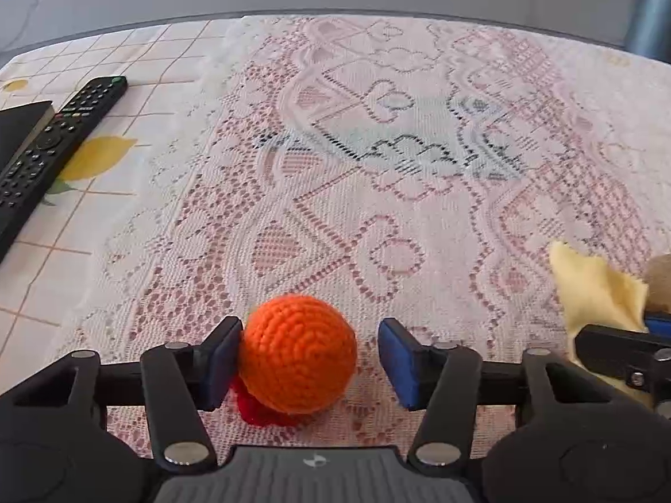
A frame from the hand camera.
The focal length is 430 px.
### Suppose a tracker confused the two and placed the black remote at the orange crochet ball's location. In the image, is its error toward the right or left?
right

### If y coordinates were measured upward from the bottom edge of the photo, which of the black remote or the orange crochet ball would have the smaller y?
the orange crochet ball

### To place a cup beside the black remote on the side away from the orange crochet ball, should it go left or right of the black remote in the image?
left

